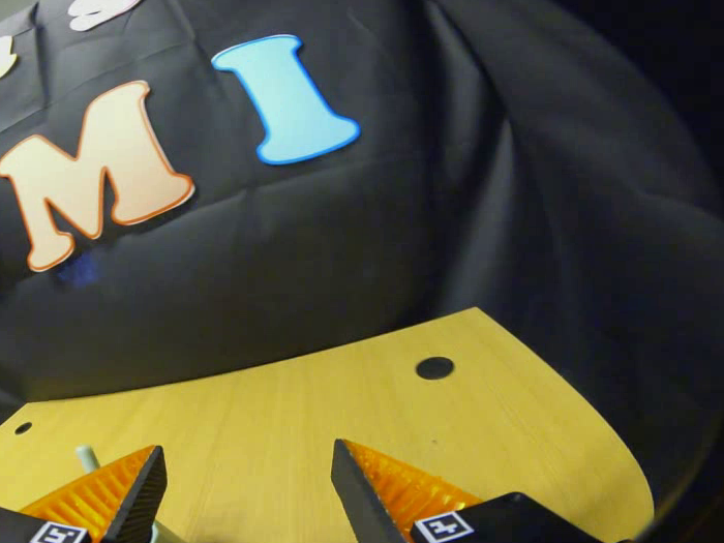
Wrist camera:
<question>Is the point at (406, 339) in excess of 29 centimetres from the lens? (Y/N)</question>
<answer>Y.</answer>
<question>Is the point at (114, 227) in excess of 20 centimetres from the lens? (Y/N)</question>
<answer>Y.</answer>
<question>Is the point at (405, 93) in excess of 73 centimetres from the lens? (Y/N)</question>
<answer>N.</answer>
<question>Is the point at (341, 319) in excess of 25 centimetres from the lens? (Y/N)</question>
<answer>Y.</answer>
